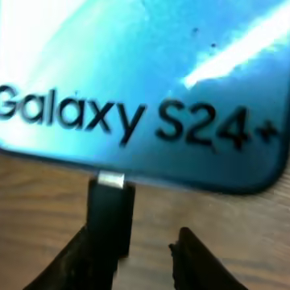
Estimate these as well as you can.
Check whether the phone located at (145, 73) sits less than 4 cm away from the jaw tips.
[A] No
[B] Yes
[A] No
